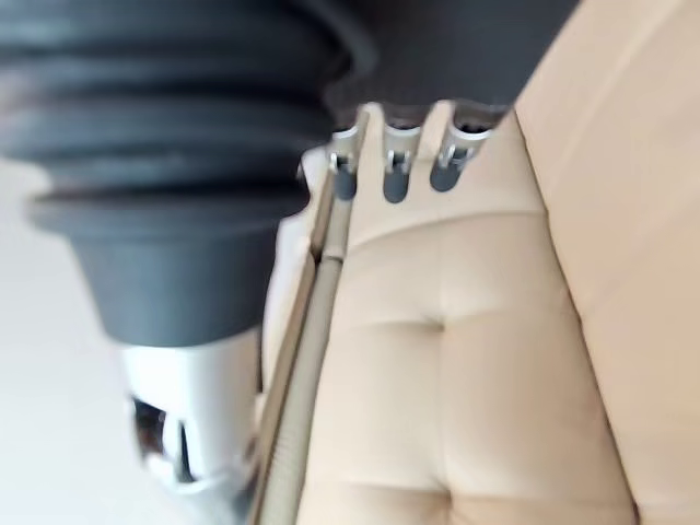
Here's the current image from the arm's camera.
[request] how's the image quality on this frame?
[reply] It's bright but soft, with the close-up dark ribbed part noticeably blurred.
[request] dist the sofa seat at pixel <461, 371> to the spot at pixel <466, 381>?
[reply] Around 1.5 cm.
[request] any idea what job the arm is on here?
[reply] Unclear, maybe inspecting or reaching toward the upholstery
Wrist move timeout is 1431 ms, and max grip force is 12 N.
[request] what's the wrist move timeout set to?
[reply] The wrist move timeout is 1431 ms.
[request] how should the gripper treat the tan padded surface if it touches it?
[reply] Press lightly, don't scratch or snag it
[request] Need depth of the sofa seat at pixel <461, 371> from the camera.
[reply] About 42.7 cm.
